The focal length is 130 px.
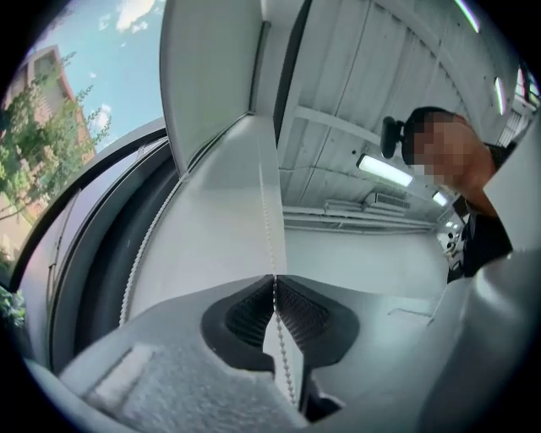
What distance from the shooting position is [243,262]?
177 mm

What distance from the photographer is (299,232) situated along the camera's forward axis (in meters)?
2.034

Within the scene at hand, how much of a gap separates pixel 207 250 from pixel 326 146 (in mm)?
1678

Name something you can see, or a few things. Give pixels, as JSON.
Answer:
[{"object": "chain", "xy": [275, 293]}]

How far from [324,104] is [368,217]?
6.104 feet

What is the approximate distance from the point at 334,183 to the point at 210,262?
6.535ft

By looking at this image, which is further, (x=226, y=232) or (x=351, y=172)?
(x=351, y=172)

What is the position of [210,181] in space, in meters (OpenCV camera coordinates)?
(-0.140, -0.079, 0.281)

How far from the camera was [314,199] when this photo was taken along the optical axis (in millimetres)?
2036

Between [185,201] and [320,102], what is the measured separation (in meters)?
1.516

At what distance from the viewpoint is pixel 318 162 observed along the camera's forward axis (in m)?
1.545

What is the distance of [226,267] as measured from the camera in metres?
0.168

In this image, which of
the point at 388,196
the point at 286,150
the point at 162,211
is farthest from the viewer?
the point at 388,196

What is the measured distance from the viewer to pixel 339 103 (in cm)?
97.6

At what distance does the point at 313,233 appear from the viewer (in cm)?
205.5

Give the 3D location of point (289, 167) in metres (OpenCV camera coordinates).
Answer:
(0.257, -0.620, 1.612)

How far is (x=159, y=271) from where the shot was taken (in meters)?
0.142
